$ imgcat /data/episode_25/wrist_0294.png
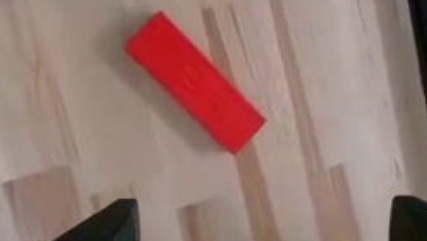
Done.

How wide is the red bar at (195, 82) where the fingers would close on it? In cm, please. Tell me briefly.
Around 3.1 cm, I'd say.
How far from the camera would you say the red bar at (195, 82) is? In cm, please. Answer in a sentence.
It's about 31.7 cm away.
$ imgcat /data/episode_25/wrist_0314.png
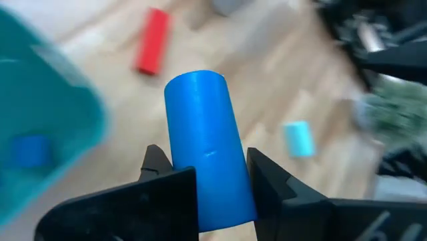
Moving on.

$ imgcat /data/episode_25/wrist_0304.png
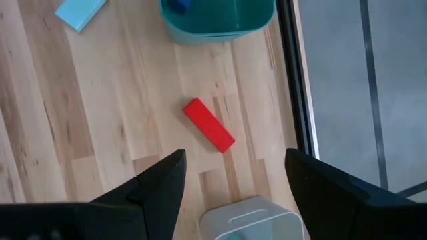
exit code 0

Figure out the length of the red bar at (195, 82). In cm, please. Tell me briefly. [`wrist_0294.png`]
9.2 cm.
